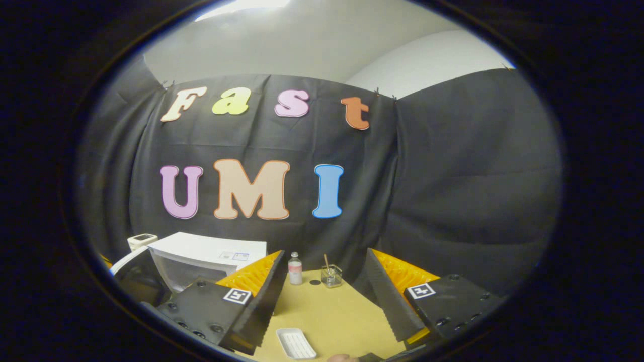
In terms of distance from the camera, by what margin does point (391, 121) exceed point (264, 90)? Answer in a sentence.
The additional distance from the camera to point (391, 121), beyond point (264, 90), is 23.6 cm.

does point (303, 72) exceed 360 cm in distance from the camera
(yes/no)
No.

Point (204, 94) is how far from the camera? Answer in a sentence.
Point (204, 94) lies at roughly 63.9 cm from the camera.

How far from the camera would you say point (345, 193) is? Answer in a sentence.
Point (345, 193) sits 89.3 cm from the camera.

How far off is point (404, 236) from point (303, 72)? Answer in a sentence.
Point (404, 236) lies at a distance from point (303, 72) of about 227.9 cm.

What distance separates point (404, 236) from the camera? Answer in a sentence.
From where the picture was taken, point (404, 236) is about 85.0 cm away.

